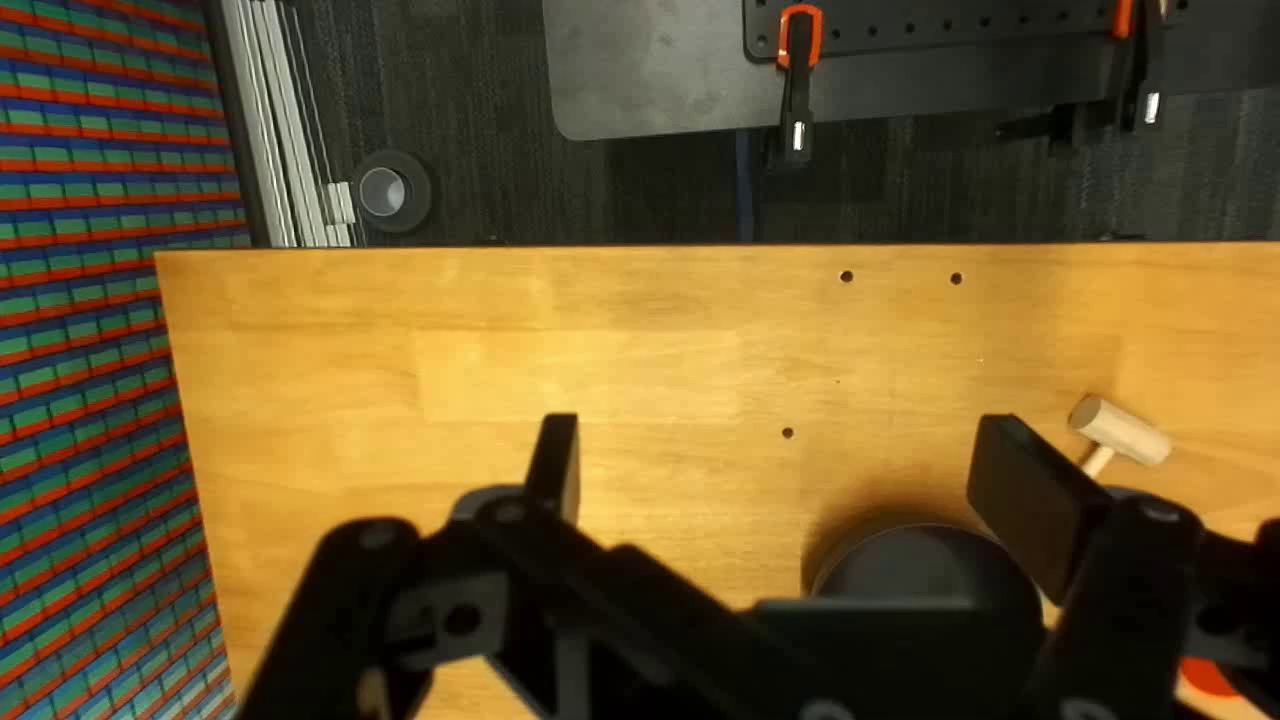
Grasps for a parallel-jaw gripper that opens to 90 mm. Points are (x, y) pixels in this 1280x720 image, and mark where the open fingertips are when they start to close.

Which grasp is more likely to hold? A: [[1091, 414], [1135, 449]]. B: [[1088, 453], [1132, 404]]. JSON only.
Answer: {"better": "B", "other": "too_narrow"}

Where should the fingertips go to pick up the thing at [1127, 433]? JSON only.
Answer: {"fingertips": [[1091, 462], [1136, 401]]}

